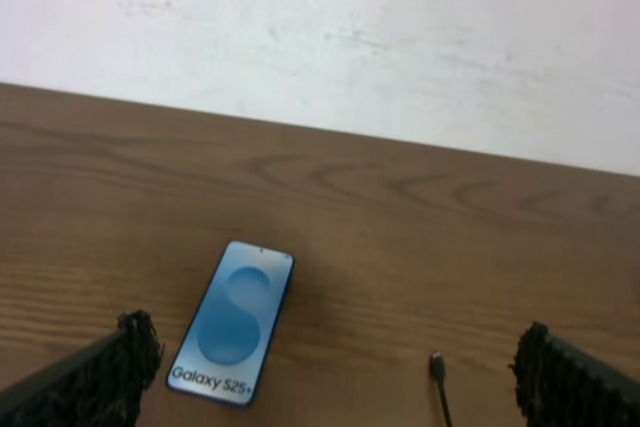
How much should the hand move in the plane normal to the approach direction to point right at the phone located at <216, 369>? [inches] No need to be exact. You'd move 4 inches left and 8 inches down.
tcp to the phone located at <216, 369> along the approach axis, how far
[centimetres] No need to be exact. 16 centimetres in the pointing direction.
